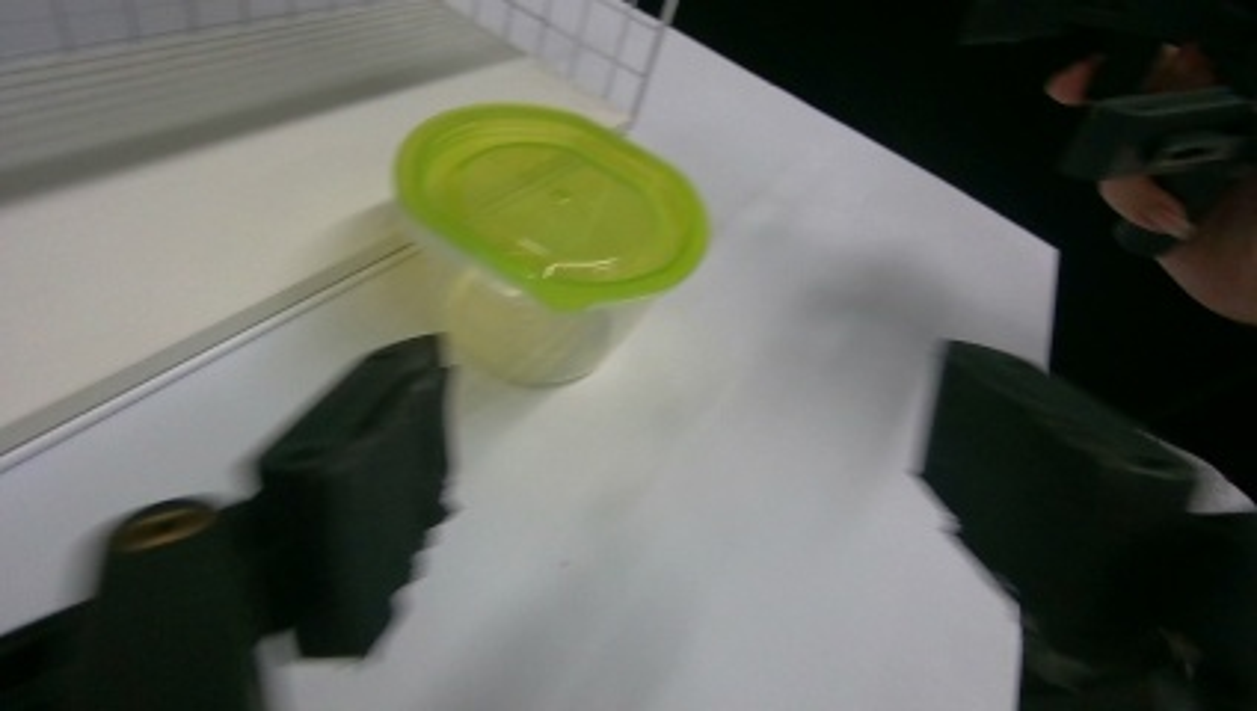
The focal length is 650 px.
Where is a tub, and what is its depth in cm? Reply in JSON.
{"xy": [549, 247], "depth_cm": 20.4}
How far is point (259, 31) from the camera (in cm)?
31.2
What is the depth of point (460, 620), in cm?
17.5
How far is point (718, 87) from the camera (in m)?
0.48
